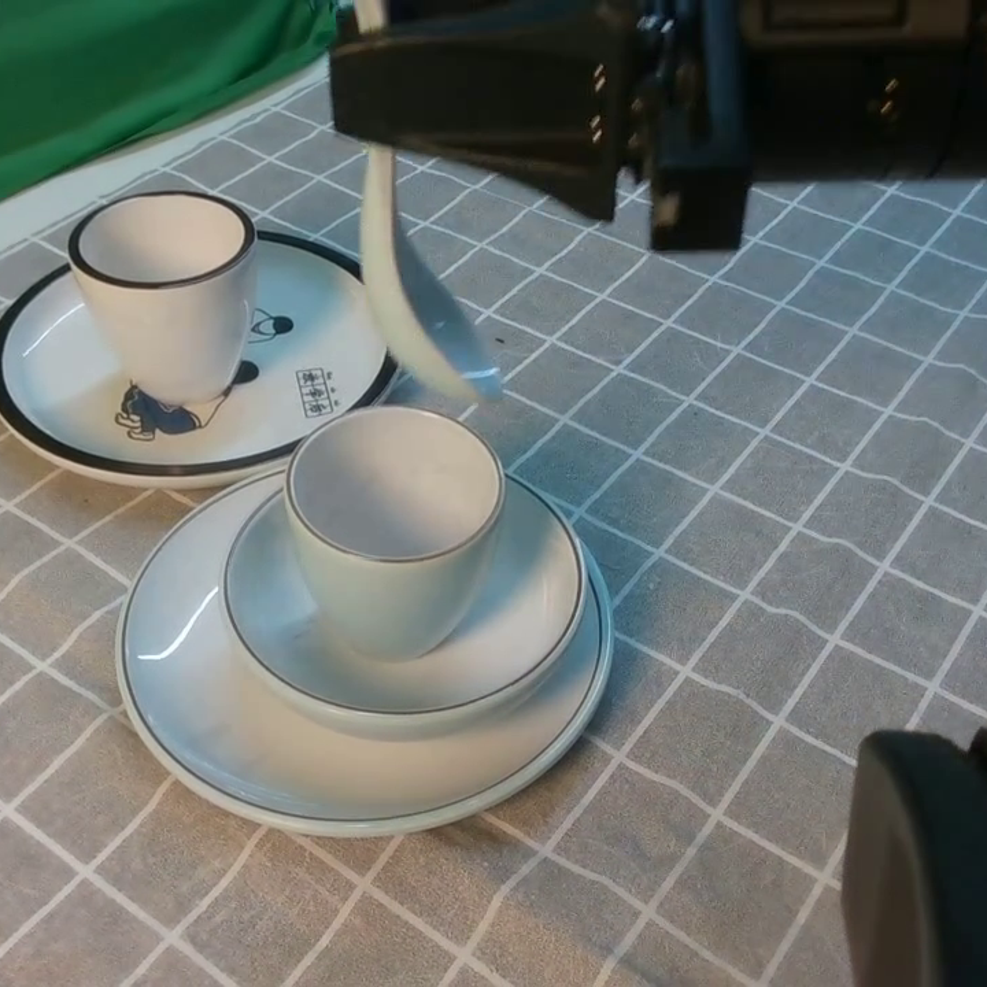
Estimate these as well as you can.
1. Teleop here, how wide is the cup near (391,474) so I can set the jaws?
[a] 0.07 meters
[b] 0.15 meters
[a] 0.07 meters
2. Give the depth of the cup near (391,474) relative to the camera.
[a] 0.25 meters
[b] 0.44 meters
[b] 0.44 meters
